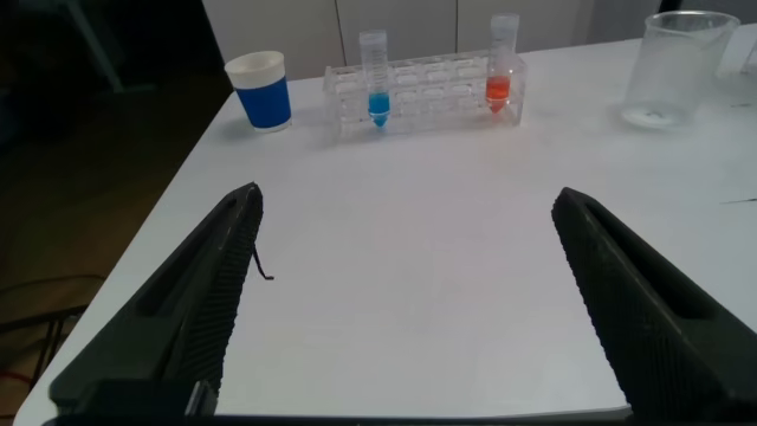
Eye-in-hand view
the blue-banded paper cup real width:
6.3 centimeters
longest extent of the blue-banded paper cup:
10.8 centimeters
